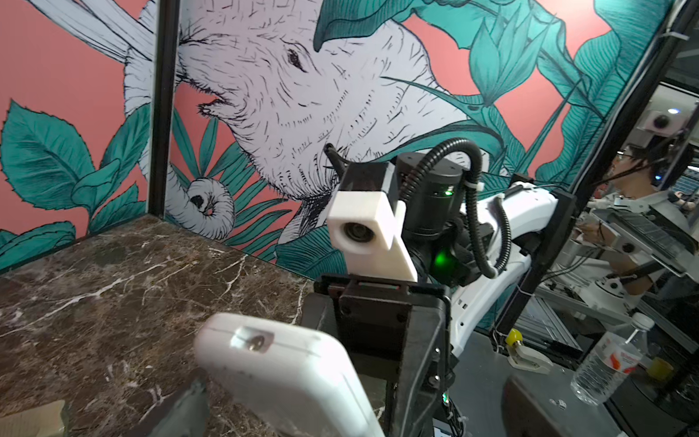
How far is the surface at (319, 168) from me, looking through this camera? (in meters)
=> 0.759
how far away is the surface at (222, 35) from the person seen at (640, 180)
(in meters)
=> 0.954
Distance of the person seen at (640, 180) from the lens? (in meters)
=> 0.590
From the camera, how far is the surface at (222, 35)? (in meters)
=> 0.711
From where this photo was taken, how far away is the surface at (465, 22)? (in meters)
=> 0.601
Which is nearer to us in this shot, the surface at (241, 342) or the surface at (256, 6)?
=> surface at (241, 342)
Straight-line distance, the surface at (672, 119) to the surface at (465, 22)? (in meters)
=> 0.423
